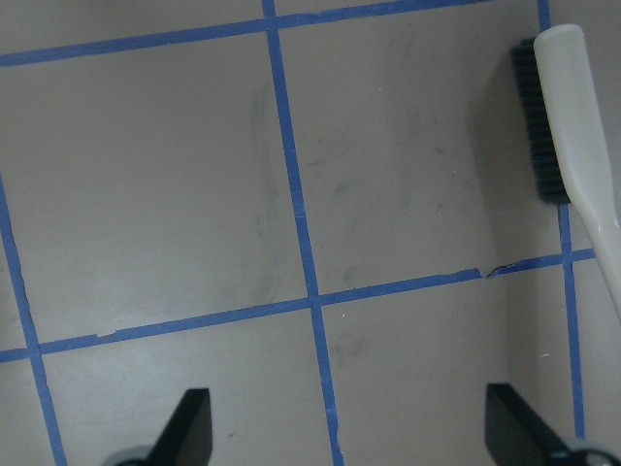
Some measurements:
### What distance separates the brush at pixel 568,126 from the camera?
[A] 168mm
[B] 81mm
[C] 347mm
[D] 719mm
[C] 347mm

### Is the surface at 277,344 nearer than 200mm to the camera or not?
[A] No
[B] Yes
[A] No

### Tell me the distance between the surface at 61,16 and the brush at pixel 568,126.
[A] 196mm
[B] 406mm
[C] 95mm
[B] 406mm

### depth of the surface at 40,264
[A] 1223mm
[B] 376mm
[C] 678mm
[B] 376mm

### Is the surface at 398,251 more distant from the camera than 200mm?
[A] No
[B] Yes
[B] Yes

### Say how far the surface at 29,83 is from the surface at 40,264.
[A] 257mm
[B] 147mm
[B] 147mm

